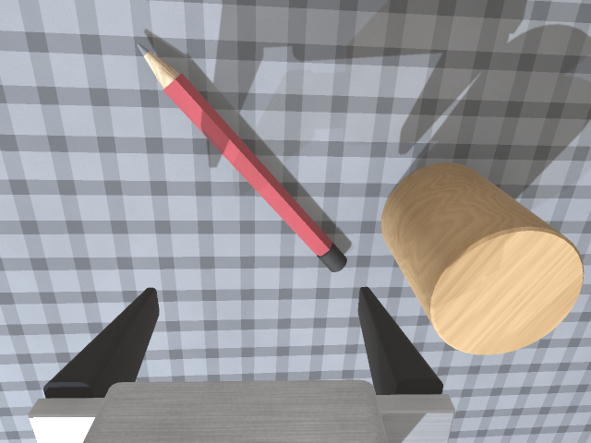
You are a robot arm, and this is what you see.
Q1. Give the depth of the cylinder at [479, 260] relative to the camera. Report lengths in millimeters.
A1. About 148 millimeters

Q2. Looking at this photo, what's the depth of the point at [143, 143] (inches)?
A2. About 7.4 inches

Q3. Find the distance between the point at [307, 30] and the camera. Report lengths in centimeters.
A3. About 17.4 centimeters

